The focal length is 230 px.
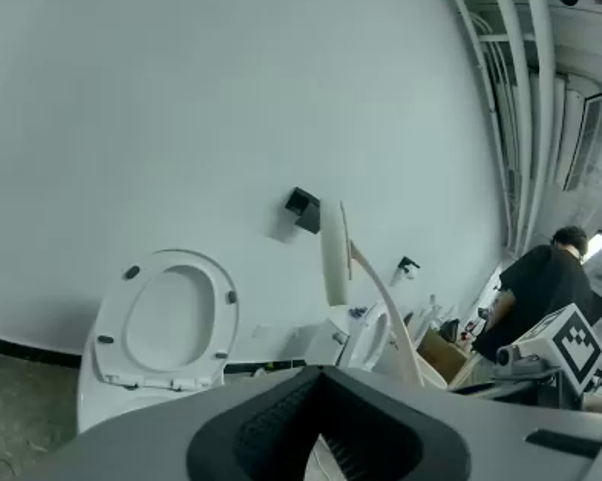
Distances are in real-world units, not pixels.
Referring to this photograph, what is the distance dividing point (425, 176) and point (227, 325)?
1.337 meters

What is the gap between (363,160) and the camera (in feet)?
3.367

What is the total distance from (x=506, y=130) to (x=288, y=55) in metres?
1.843

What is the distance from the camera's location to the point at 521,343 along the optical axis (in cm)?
15.5

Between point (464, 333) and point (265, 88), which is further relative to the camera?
point (464, 333)

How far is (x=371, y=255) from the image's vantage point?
1.349m

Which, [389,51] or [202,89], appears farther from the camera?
[389,51]

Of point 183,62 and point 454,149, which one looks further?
point 454,149

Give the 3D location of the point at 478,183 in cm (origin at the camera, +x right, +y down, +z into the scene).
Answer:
(153.5, -52.1, 168.1)

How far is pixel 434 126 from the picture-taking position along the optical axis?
1.150 metres

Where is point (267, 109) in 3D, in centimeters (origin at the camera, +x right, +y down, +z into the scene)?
(-11.9, -45.3, 74.6)

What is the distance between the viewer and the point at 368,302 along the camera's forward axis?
61.31 inches

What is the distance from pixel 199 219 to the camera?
2.594ft

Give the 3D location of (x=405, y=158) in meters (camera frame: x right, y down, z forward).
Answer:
(0.554, -0.448, 1.146)

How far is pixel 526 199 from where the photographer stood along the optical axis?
1.838 m

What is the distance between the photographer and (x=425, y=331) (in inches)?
67.23

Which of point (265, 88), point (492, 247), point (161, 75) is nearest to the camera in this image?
point (161, 75)

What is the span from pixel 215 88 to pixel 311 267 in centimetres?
86.1

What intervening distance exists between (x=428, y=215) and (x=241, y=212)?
1.261 m

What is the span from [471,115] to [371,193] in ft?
3.390

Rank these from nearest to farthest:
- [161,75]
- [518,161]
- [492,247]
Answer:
[161,75] < [518,161] < [492,247]

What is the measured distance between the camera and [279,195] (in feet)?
2.972

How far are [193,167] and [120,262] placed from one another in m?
0.416
